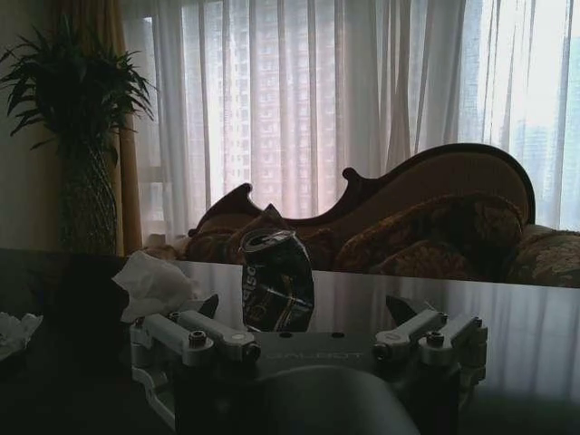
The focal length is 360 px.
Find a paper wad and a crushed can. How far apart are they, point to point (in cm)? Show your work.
Paper wad: at (155, 284), depth ≈ 36.0 cm
Crushed can: at (276, 280), depth ≈ 30.8 cm
Difference in the image plane ≈ 12.6 cm
Depth difference = 36.0 - 30.8 = 5.2 cm
Total distance = √(difference in the image plane² + depth difference²) = √(12.6² + 5.2²) = 13.6 cm
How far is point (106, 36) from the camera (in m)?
2.49
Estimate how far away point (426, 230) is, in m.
1.39
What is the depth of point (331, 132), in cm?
231.2
